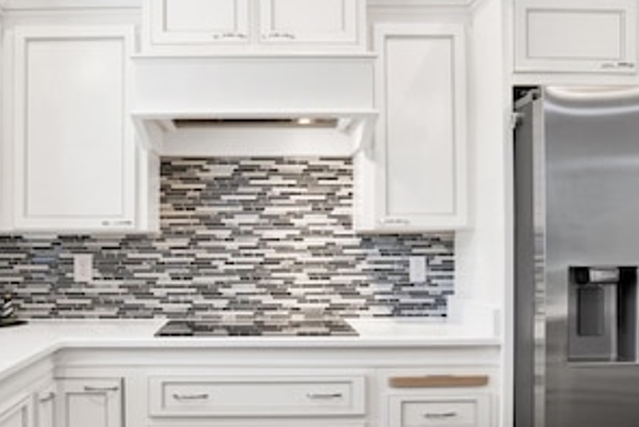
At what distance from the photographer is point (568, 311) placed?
7.55 ft

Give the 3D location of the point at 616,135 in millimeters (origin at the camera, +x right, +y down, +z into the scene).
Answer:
(926, -242, 2341)

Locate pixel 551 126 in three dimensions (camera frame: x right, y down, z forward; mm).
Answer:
(722, -270, 2324)

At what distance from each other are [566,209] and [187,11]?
4.87ft

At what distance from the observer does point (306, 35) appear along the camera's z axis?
2639 millimetres

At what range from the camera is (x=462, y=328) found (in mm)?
2766

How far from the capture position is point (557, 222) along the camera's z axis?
91.0 inches

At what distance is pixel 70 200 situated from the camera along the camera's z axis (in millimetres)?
2706

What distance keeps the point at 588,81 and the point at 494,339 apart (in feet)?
3.16

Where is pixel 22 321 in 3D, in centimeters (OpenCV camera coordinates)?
(-124, 45, 286)

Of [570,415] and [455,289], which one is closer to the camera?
[570,415]

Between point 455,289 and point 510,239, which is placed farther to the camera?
point 455,289

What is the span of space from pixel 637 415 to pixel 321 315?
1249mm

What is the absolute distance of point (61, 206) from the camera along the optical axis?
2700 millimetres

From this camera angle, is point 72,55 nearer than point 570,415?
No

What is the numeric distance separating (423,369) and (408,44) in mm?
1244

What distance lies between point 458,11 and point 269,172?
986 mm

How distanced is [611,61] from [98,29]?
1898 millimetres

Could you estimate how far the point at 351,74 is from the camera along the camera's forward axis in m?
2.59

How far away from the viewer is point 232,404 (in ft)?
8.04

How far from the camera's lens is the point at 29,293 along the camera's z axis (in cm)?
292
